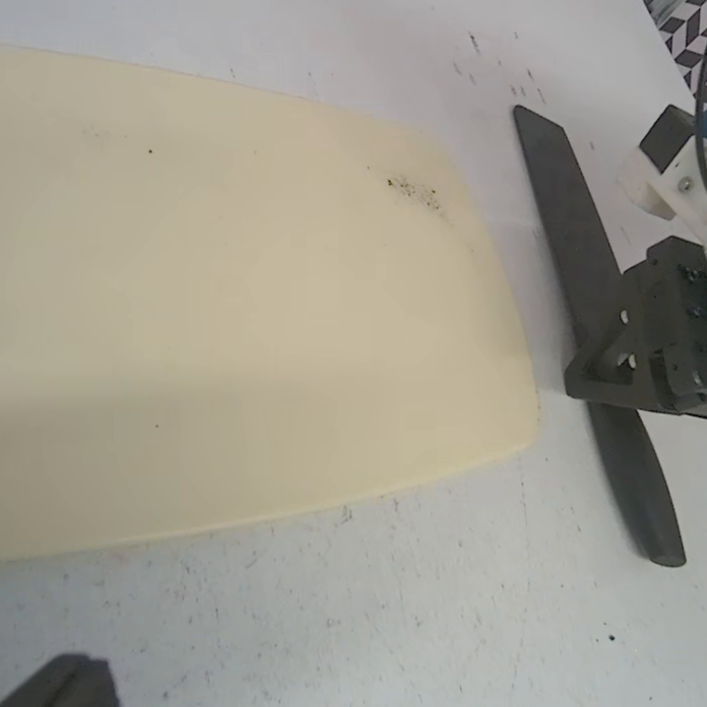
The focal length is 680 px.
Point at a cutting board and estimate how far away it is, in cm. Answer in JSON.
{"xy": [155, 306], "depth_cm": 27.3}
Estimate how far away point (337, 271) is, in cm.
33.6
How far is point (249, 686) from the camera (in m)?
0.228
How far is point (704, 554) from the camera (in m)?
0.394
